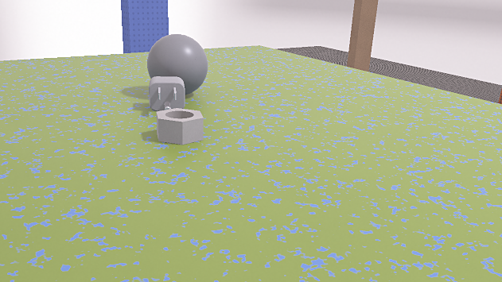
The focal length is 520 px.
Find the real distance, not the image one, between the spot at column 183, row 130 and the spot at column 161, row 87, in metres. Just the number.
0.09
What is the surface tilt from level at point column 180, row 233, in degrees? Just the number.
0
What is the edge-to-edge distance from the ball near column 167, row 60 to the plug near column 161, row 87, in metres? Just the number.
0.01
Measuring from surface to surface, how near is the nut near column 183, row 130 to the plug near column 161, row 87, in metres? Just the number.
0.03
